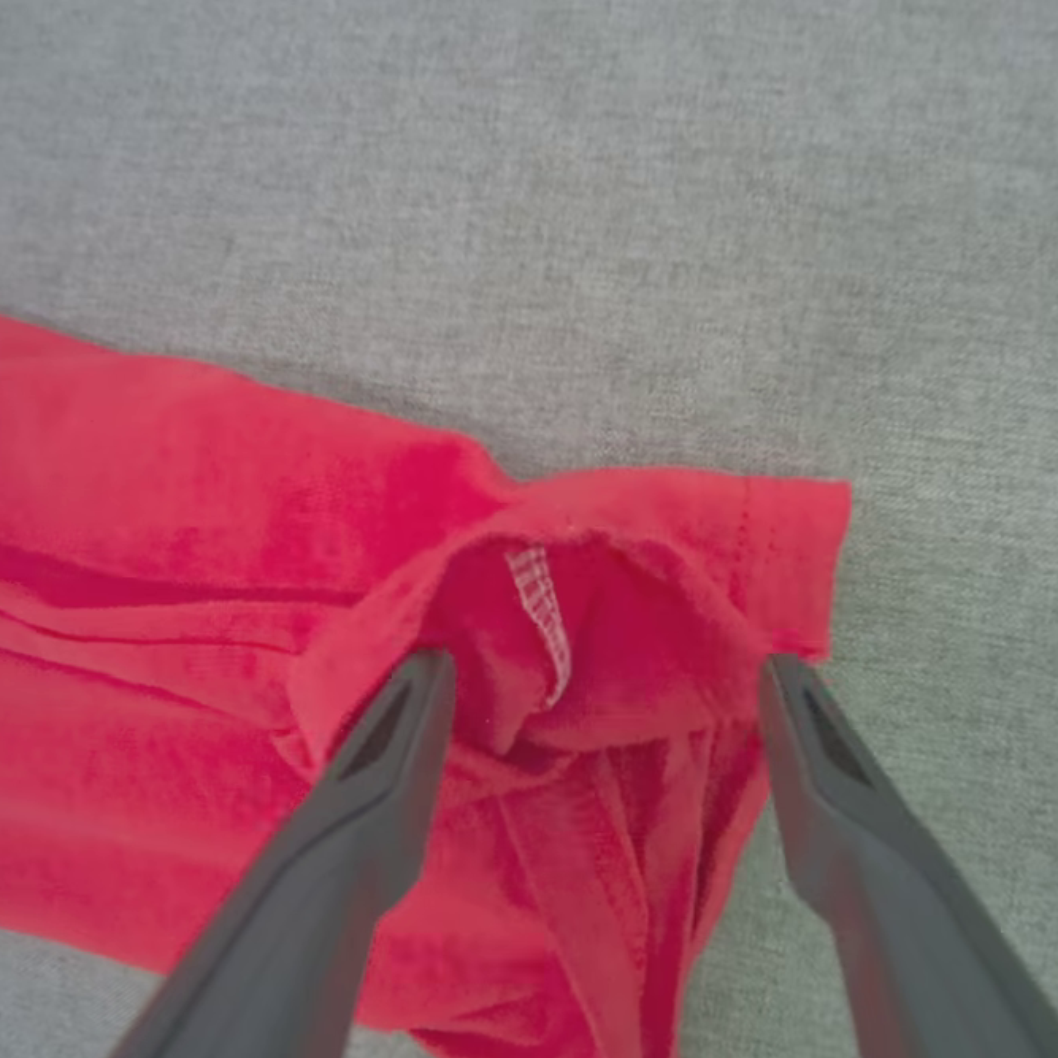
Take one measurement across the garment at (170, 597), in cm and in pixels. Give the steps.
Actual size ≈ 12.1 cm
Endpoints: (97, 950), (218, 368)
Size in pixels = √((218 − 97)² + (950 − 368)²) = 594 px
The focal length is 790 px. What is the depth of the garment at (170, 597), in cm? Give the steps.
Distance = focal length × actual size / size in pixels = 790 × 12.1 / 594 = 16.1 cm
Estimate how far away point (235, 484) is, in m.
0.148
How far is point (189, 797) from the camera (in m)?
0.150
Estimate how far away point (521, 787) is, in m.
0.129
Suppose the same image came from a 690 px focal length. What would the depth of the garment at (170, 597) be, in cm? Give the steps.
Distance = focal length × actual size / size in pixels = 690 × 12.1 / 594 = 14.1 cm
